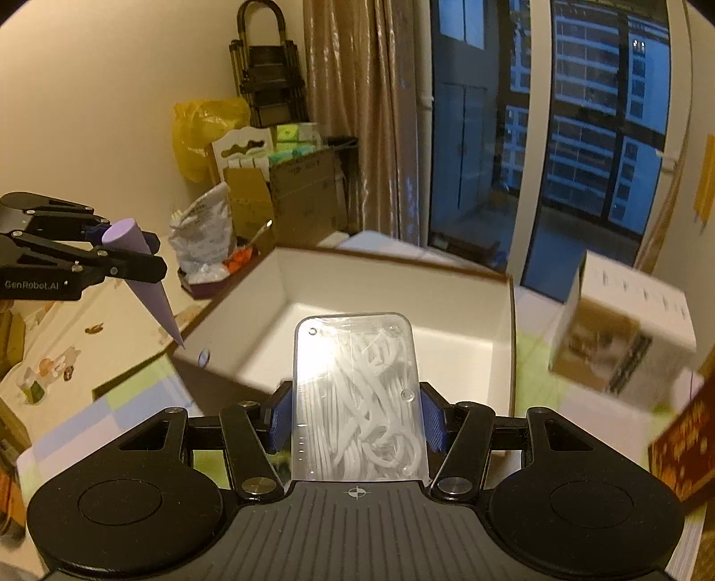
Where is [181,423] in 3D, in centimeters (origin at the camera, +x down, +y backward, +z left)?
(3.1, -7.7, 4.7)

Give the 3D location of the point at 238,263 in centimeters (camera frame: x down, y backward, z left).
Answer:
(-16.0, -110.2, 41.2)

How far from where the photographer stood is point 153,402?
0.40 meters

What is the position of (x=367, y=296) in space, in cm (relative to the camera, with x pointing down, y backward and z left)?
(-2.0, -48.6, -1.4)

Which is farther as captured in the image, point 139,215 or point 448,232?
point 448,232

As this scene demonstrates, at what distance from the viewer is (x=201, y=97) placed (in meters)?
1.28

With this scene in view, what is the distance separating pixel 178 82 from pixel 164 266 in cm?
158.8

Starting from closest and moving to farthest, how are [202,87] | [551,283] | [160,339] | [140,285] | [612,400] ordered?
[140,285], [612,400], [160,339], [202,87], [551,283]

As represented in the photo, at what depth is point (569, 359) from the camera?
373mm

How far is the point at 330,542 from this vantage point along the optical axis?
0.04m

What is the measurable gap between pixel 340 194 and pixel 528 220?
2.997ft

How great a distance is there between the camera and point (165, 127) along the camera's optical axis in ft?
3.99

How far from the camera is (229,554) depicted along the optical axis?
0.04 meters

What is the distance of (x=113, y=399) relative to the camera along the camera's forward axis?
392 millimetres

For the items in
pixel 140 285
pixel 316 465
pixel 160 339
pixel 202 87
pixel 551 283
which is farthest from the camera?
pixel 551 283

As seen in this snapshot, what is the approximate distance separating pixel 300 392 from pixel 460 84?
1931mm

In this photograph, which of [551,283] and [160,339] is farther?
[551,283]

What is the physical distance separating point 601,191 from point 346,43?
5.300 ft

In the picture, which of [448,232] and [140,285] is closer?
[140,285]

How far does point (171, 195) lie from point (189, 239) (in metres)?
0.56

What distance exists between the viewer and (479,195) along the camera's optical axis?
2.17 m

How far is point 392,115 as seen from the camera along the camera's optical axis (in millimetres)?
1344

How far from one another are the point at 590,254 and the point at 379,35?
137.5 cm
